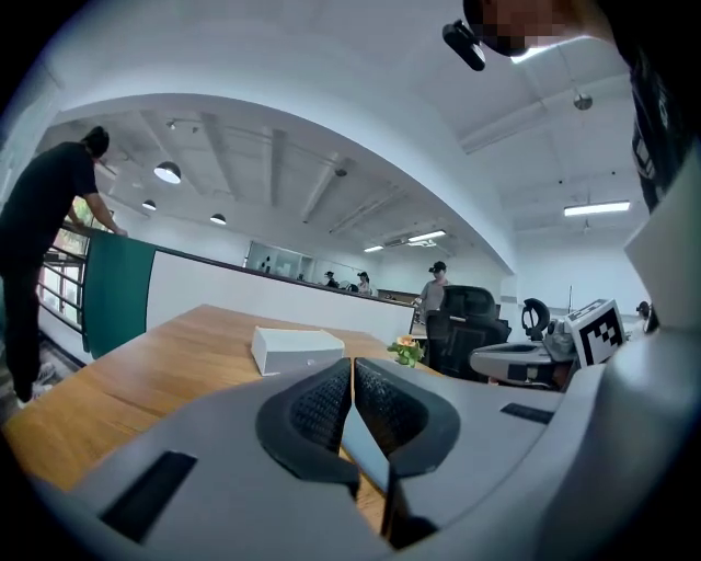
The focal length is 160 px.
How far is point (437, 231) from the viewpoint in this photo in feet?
12.997

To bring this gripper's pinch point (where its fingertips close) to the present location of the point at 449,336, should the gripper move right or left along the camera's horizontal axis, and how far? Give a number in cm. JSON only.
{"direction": "right", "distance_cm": 59.4}

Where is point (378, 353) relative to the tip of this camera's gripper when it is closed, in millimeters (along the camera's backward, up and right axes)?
(-615, -291, 124)

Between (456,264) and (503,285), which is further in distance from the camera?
(456,264)

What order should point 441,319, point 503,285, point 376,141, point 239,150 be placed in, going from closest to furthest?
point 441,319 → point 376,141 → point 239,150 → point 503,285

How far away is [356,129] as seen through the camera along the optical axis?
3.824 ft

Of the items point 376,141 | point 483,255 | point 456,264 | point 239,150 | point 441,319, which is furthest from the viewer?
point 456,264

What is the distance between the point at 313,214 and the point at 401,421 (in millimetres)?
5711

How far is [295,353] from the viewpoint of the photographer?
15.53 inches

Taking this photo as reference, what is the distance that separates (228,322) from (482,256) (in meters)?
5.293

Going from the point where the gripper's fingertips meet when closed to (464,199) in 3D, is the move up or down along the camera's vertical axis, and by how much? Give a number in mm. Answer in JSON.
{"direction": "up", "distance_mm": 1151}

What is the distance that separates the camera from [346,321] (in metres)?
1.084

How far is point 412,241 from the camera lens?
4721 millimetres

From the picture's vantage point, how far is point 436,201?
1.679 meters

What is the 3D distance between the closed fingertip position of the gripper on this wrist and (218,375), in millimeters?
379

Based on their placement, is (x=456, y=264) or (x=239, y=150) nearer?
(x=239, y=150)

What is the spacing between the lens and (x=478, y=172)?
2.173m

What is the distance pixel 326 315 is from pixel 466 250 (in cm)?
489.1

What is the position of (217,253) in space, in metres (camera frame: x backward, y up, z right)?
(-4.227, 0.775, -4.011)

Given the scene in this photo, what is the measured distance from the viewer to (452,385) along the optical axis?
0.205 feet

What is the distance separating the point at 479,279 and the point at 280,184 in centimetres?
593.2

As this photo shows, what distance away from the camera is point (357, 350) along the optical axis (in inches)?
28.26

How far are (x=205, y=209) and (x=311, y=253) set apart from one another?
3.717 metres

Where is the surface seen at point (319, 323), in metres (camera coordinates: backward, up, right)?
(-1.007, -0.279, -0.191)

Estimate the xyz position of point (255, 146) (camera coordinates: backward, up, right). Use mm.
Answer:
(-2626, 2768, -1955)

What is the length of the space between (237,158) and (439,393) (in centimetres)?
489.7

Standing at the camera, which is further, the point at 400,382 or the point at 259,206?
the point at 259,206
